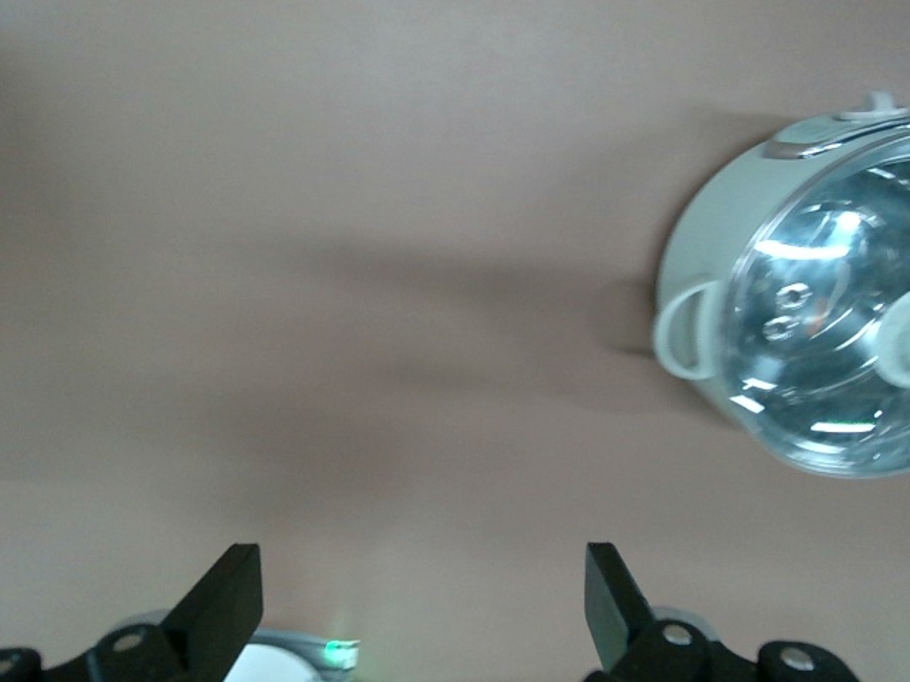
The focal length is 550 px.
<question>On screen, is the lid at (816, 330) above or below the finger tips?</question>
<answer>above</answer>
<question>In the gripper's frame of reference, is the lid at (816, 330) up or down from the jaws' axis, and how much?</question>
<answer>5.2 centimetres up</answer>
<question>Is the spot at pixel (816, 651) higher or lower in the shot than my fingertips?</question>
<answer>lower</answer>
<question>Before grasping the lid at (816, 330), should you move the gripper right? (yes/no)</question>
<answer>yes</answer>
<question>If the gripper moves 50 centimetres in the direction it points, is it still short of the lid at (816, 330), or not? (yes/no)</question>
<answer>no</answer>
